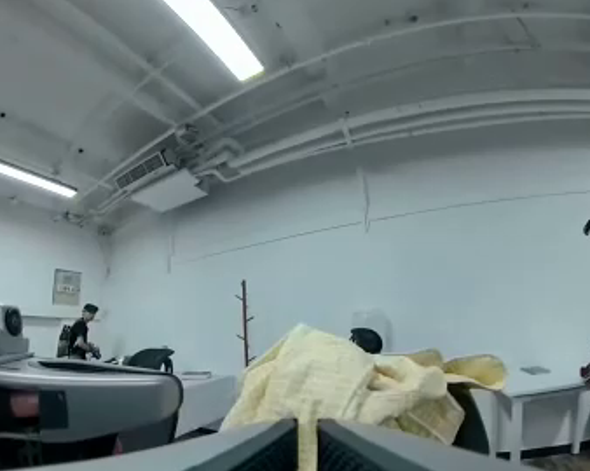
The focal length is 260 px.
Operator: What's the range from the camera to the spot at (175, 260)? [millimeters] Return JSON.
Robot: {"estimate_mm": 3241}
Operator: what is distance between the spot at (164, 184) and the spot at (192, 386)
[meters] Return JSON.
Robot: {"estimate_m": 2.109}
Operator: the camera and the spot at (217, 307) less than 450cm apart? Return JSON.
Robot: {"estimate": true}
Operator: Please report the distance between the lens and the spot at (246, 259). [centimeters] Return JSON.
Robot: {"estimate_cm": 272.8}
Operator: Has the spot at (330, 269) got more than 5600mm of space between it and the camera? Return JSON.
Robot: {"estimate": false}
